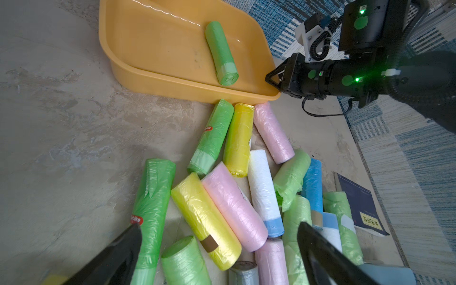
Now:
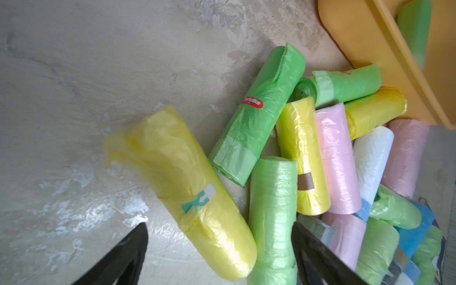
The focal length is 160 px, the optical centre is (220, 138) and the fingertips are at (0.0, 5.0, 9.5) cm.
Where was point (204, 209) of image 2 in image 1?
out of view
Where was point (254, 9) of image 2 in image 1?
[122, 132]
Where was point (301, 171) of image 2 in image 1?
[204, 235]
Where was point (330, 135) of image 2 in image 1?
[219, 192]
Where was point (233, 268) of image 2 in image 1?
out of view
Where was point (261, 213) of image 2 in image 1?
out of view
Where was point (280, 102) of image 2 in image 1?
[159, 206]
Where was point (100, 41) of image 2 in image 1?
out of view
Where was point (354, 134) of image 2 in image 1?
[240, 174]
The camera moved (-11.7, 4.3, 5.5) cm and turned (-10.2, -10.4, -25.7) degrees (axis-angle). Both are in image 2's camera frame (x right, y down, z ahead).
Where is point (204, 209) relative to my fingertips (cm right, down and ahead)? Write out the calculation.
Match in image 1: out of view, so can't triangulate
Estimated depth ≈ 12.6 cm
Right of the camera ≈ -1.3 cm
Down from the camera ≈ 5.3 cm
From the fingertips = (right, down, depth) − fingertips = (-1.3, 5.3, 12.6) − (0.0, 5.0, 9.5) = (-1.3, 0.3, 3.1) cm
Would the fingertips close on that exact spot? no
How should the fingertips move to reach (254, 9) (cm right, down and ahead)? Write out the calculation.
Match in image 1: (122, 132)
Lens distortion: small
With the camera's turn undone = (122, 132) rotated by (10.2, 10.4, 25.7) degrees = (172, 71)
Parallax in x = 172 − 254 = -82 px
Pixels from centre = 172 − 220 = -48 px
Depth = (focal length × move right − pixels from centre × move ahead) ÷ parallax = (160 × (-11.7) − (-48) × 5.5) ÷ (-82) = (-1872 − (-264)) ÷ (-82) = -1608 ÷ (-82) = 19.6 cm
Right of the camera ≈ 4.2 cm
Down from the camera ≈ -14.9 cm
From the fingertips = (right, down, depth) − fingertips = (4.2, -14.9, 19.6) − (0.0, 5.0, 9.5) = (4.2, -19.9, 10.1) cm
Would the fingertips close on that exact spot? no
